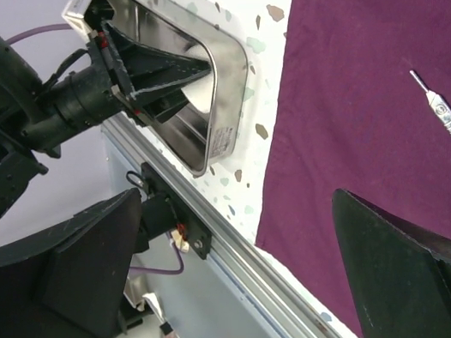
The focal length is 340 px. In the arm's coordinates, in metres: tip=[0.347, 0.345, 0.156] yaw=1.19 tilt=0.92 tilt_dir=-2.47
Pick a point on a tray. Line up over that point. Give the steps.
Tray: pixel (226, 129)
Going straight down, the gripper lands at: (390, 120)
Gap right in the image ≈ -0.162 m
Gap up in the image ≈ -0.054 m
Image right, in the arm's axes = (cos(yaw), sin(yaw)) = (cos(1.19), sin(1.19)) = (0.372, 0.928)
Image up, in the arm's axes = (-sin(yaw), cos(yaw)) = (-0.928, 0.372)
Move = gap right × image right + gap up × image up = -0.162 × (0.372, 0.928) + (-0.054) × (-0.928, 0.372) = (-0.010, -0.170) m
Target = tip + move = (0.347, 0.345) + (-0.010, -0.170) = (0.337, 0.175) m
Length of the move = √((-0.010)² + (-0.170)²) = 0.170 m
Lined up already (within 0.02 m)? 0.170 ≥ 0.02, so no
